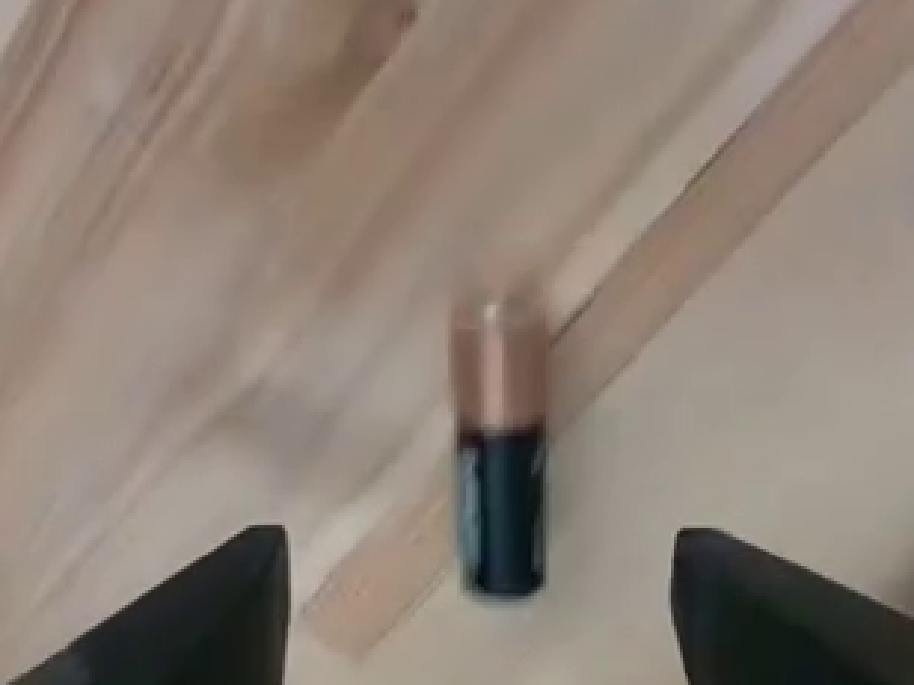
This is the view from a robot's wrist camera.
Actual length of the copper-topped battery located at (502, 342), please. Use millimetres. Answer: 21 mm
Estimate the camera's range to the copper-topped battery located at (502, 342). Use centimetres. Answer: 15.0 cm
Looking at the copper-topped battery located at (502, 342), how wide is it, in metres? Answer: 0.014 m
